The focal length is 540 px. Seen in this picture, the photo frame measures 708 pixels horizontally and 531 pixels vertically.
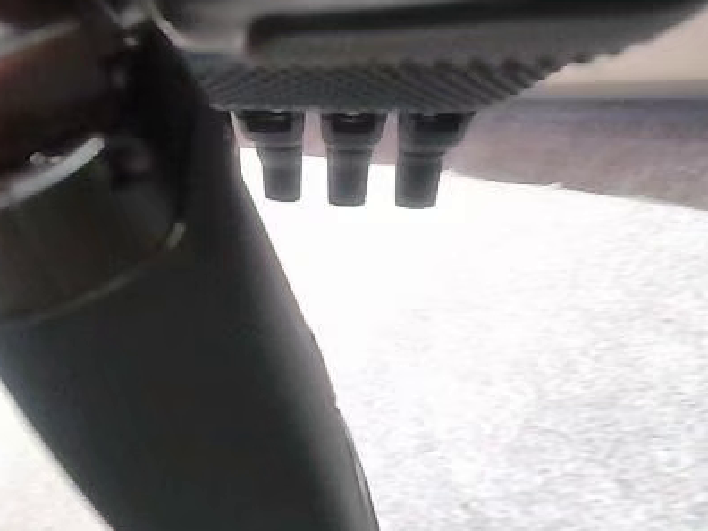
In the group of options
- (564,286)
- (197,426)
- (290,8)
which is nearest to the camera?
(290,8)

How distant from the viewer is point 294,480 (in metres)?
0.08

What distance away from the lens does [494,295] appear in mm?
637

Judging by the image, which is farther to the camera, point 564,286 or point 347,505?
point 564,286

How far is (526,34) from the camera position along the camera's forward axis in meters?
0.06

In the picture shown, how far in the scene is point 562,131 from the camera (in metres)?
0.80

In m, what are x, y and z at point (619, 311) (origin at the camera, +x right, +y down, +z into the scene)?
(0.258, 0.044, 0.557)

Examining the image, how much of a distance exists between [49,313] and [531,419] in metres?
0.52

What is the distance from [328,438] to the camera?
84 mm

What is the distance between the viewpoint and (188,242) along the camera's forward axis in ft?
0.20

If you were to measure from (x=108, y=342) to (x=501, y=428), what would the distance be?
1.682 ft

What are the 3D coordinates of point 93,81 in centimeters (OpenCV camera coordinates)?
(-2.6, -1.9, 5.2)

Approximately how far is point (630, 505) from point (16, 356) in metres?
0.48

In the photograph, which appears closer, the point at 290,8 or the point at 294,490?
the point at 290,8

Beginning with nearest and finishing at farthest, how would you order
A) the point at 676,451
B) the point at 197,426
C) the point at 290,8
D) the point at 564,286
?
1. the point at 290,8
2. the point at 197,426
3. the point at 676,451
4. the point at 564,286

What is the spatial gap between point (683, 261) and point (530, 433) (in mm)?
234

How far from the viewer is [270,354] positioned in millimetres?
71

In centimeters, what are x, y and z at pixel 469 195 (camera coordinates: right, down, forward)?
(16.4, -10.2, 78.9)

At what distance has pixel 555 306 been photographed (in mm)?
592

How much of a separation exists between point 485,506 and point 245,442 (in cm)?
46.5

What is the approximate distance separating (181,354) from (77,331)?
12mm

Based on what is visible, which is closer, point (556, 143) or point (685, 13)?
point (685, 13)

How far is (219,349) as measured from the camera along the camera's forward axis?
6.7 centimetres
